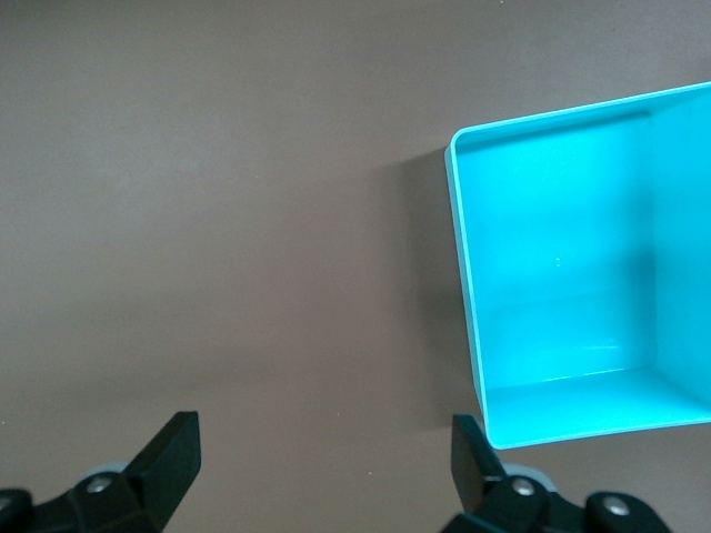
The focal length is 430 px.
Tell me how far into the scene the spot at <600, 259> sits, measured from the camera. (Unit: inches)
approximately 19.3 inches

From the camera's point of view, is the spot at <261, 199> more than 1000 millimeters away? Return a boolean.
false

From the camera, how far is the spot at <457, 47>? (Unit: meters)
approximately 0.449 meters

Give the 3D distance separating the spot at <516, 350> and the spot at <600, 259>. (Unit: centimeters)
approximately 14.3 centimeters

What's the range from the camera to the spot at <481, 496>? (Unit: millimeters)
approximately 113 millimeters

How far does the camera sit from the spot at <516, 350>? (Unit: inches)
approximately 20.4 inches

